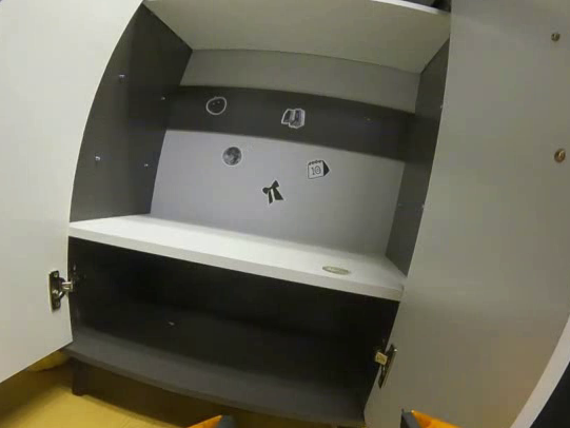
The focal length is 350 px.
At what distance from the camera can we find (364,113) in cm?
61.2

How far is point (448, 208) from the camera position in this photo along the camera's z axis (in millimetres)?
294

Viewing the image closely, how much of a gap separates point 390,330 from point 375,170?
0.349 metres

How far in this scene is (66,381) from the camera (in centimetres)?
49.6

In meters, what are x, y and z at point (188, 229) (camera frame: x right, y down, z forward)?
(-0.160, 0.025, 0.540)

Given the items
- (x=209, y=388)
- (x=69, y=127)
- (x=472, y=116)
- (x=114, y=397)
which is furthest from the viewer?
(x=114, y=397)

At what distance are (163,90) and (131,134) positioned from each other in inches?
5.36

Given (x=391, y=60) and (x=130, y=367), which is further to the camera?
(x=391, y=60)

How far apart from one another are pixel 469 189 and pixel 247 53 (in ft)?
1.900

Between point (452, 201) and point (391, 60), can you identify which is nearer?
point (452, 201)

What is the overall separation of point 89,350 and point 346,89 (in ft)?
2.306

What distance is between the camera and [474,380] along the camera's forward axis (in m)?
0.169

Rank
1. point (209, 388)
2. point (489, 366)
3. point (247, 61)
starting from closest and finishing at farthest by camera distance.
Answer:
point (489, 366), point (209, 388), point (247, 61)

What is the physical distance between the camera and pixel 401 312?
1.175ft

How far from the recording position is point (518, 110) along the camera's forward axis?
186 millimetres

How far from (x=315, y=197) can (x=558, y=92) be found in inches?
19.80

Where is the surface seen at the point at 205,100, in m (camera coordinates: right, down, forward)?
(-0.163, -0.268, 0.644)

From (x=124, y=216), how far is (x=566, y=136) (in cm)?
62.4

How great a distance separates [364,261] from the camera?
20.00 inches

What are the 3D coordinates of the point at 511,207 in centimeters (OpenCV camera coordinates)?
(14.6, -1.1, 18.4)

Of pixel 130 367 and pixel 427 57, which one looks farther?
pixel 427 57

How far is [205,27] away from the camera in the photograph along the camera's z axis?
21.47 inches

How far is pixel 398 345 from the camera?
34.0 centimetres
